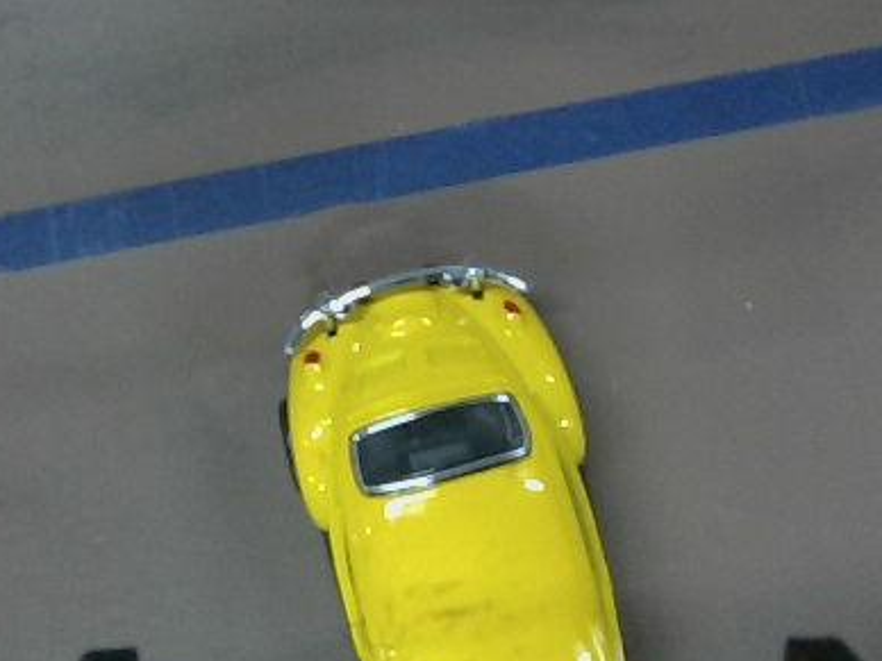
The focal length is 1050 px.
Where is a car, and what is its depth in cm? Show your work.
Position in the image: (430, 410)
Edges: (342, 598), (598, 535)
Size in pixels = sqrt((598 - 342)^2 + (598 - 535)^2) = 264 px
Physical size ≈ 4.2 cm
Depth = focal length * physical size / size in pixels = 1050 * 4.2 / 264 = 16.7 cm
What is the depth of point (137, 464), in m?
0.188
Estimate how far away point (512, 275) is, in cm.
18.5
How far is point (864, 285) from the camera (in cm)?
18.6
